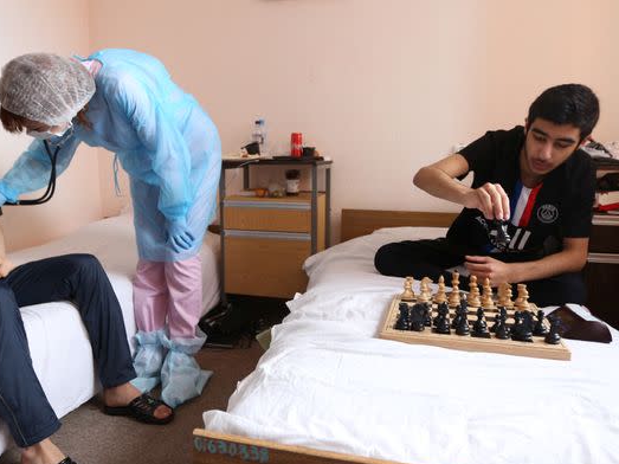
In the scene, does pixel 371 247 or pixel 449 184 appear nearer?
pixel 449 184

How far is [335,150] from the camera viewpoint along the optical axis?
2.67m

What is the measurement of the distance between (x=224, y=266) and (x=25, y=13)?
1531 mm

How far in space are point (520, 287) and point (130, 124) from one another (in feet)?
3.85

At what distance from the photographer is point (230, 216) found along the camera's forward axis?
2.34 meters

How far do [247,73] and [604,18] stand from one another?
1622mm

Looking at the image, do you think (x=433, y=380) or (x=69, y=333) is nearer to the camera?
(x=433, y=380)

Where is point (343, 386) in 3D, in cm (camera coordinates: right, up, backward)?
(6, -28, -96)

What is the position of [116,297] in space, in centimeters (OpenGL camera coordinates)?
(-61, -21, -157)

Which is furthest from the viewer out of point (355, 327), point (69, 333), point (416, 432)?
point (69, 333)

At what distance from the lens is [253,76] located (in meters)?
2.68

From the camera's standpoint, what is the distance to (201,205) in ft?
5.84

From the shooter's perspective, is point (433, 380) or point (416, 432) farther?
point (433, 380)

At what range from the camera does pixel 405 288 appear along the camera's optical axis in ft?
4.63

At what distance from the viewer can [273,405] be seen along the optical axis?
2.91ft

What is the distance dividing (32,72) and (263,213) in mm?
1188

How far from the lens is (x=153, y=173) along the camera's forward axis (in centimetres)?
166

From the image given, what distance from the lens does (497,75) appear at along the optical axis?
8.06ft

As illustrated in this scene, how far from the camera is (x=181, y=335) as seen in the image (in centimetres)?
180

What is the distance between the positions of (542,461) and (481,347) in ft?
1.22

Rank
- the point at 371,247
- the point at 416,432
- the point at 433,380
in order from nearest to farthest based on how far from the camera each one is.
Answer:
the point at 416,432 → the point at 433,380 → the point at 371,247

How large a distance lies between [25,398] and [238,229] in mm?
1281

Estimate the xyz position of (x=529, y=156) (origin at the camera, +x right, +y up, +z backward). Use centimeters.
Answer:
(61, 21, -150)
